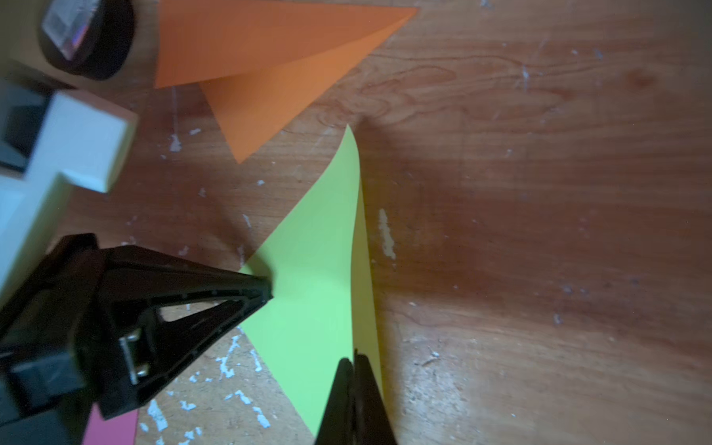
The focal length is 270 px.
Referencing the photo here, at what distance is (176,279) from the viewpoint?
0.450 ft

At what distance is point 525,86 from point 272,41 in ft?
0.517

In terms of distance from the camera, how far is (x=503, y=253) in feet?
0.455

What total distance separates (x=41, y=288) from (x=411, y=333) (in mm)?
171

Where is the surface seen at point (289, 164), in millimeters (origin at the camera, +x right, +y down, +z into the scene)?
(-44, -36, 175)

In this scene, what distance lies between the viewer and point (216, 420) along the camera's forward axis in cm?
19.1

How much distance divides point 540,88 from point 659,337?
120mm

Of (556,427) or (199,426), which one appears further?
(199,426)

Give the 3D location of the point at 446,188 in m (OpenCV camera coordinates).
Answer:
(0.050, -0.018, 0.147)

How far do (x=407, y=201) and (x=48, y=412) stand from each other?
17.1cm

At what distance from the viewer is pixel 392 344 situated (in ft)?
0.508

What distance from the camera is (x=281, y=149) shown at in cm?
17.6

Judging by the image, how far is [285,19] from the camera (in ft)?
0.576

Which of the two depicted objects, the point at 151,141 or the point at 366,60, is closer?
the point at 366,60

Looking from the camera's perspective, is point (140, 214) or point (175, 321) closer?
point (175, 321)

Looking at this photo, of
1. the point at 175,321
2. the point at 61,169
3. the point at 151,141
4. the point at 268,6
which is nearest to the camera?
the point at 61,169

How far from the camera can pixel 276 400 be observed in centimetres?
17.7

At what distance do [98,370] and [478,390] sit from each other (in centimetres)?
18.3

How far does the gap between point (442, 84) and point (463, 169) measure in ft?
0.151

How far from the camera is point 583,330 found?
129 millimetres

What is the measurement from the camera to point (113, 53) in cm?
21.0

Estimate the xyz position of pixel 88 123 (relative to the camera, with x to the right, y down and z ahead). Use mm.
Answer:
(-109, -38, 107)

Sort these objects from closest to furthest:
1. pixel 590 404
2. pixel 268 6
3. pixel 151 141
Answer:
pixel 590 404, pixel 268 6, pixel 151 141
